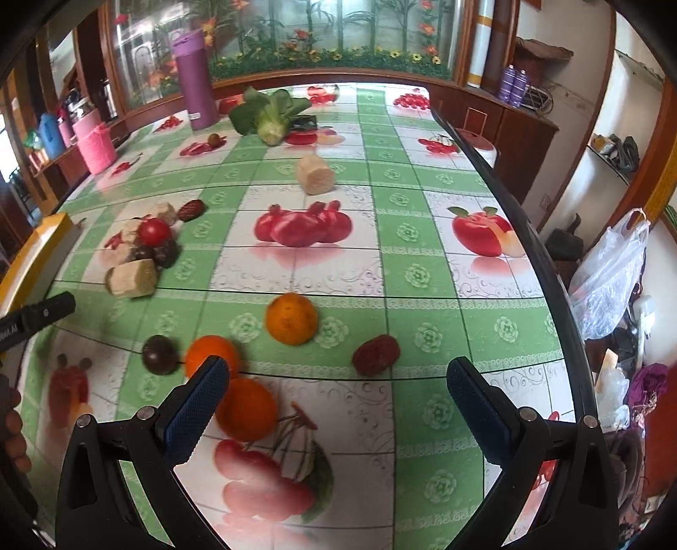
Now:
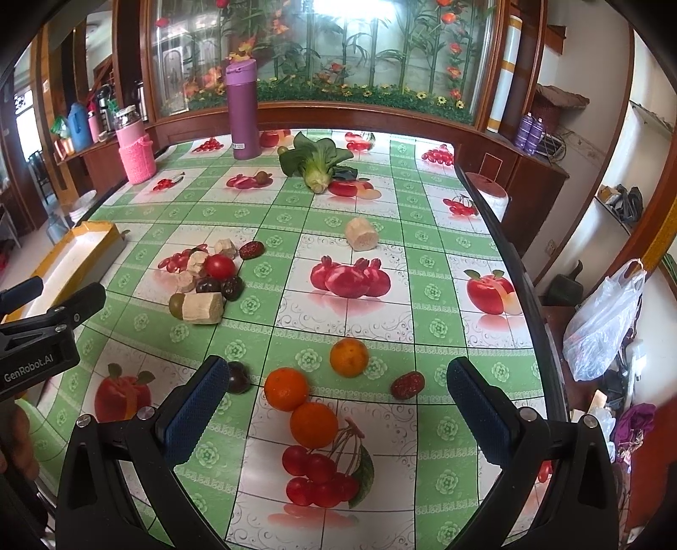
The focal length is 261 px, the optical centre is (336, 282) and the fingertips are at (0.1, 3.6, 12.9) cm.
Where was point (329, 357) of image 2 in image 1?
[266, 321]
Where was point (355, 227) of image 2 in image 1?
[304, 165]
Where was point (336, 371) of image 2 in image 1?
[276, 339]
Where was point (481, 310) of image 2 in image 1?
[474, 252]
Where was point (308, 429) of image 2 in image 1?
[241, 417]
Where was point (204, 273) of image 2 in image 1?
[140, 241]
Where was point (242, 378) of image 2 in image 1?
[164, 355]
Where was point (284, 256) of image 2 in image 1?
[227, 211]
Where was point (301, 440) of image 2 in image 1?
[233, 432]
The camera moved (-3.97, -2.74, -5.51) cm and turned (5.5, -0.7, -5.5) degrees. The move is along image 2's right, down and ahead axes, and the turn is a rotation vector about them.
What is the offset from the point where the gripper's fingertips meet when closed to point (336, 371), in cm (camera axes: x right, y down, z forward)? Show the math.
Same point in image 1: (276, 339)
Lens distortion: small
Corrected for the turn = (276, 339) rotated by (-5.5, 0.7, 5.5) degrees = (271, 360)
Shift in x = 271 - 336 = -65 px
Pixels from centre = 271 - 336 = -65 px
Depth = (focal length * move right - pixels from centre * move ahead) / shift = (261 * (-3.97) - (-65) * (-5.51)) / (-65) = (-1036.17 - 358.15) / (-65) = -1394.32 / (-65) = 21.5 cm
Right of the camera ~ 0.0 cm
Down from the camera ~ 7.7 cm
Offset = (right, down, depth) - fingertips = (0.0, 7.7, 21.5) - (0.1, 3.6, 12.9) = (-0.1, 4.1, 8.6) cm
Is that point where the fingertips would close? no
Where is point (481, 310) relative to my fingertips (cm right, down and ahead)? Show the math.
Same point in image 1: (474, 252)
Lens distortion: too large to triangulate
Depth by eye ~ 26.8 cm
Right of the camera ~ 16.9 cm
Down from the camera ~ 3.3 cm
Offset = (right, down, depth) - fingertips = (16.9, 3.3, 26.8) - (0.1, 3.6, 12.9) = (16.8, -0.3, 13.9) cm
Is that point where the fingertips would close? no
